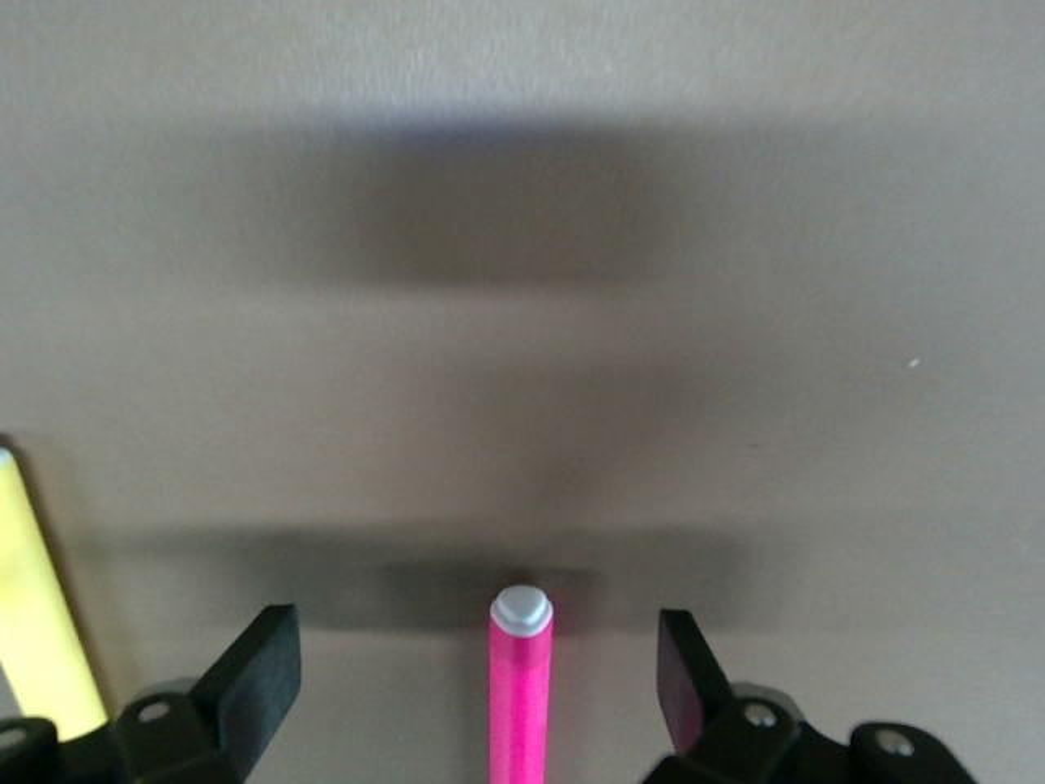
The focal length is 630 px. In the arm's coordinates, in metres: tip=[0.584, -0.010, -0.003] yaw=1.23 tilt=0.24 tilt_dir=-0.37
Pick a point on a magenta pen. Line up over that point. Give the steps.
Magenta pen: at (520, 611)
Going straight down, the gripper lands at: (485, 624)
Error right in the image ≈ 0.010 m
Error up in the image ≈ 0.008 m
Image right, in the arm's axes = (cos(yaw), sin(yaw)) = (cos(1.23), sin(1.23)) = (0.334, 0.942)
Image up, in the arm's axes = (-sin(yaw), cos(yaw)) = (-0.942, 0.334)
Move = error right × image right + error up × image up = 0.010 × (0.334, 0.942) + 0.008 × (-0.942, 0.334) = (-0.004, 0.012) m
Goal = tip + move = (0.584, -0.010) + (-0.004, 0.012) = (0.580, 0.002) m
Length of the move = √((-0.004)² + 0.012²) = 0.013 m
Already lined up (within 0.02 m)? 0.013 < 0.02, so yes
